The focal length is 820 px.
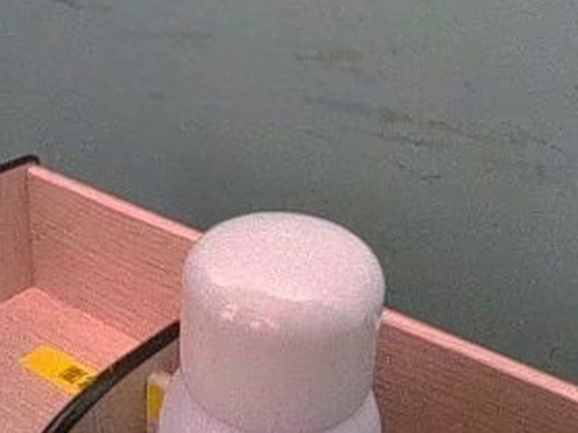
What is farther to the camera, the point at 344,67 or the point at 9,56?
the point at 9,56

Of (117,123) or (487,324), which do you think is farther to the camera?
(117,123)

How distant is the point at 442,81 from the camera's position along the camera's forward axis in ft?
0.96

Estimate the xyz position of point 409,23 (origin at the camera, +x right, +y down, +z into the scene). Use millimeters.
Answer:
(42, -68, 292)

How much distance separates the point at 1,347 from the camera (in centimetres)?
29.1

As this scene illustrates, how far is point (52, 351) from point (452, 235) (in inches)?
6.12

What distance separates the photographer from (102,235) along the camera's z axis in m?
0.29

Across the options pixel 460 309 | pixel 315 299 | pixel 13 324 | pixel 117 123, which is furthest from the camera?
pixel 117 123

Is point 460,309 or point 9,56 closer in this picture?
point 460,309

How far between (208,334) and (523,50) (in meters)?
0.19

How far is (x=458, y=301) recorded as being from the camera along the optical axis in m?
0.33

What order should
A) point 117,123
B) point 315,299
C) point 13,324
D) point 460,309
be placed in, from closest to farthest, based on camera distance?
point 315,299, point 13,324, point 460,309, point 117,123

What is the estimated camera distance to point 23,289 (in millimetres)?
323

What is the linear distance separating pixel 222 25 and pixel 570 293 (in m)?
0.17

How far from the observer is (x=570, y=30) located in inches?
10.47

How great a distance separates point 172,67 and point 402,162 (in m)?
0.11

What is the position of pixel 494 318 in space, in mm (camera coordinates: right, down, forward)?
(78, 39, 320)

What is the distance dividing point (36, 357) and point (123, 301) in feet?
0.12

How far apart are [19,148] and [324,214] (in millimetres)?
182

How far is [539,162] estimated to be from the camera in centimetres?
28.8

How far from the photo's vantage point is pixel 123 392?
212 millimetres

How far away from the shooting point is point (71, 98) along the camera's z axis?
1.282 feet

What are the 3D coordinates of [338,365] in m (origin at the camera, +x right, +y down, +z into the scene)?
(0.007, 0.023, 0.126)
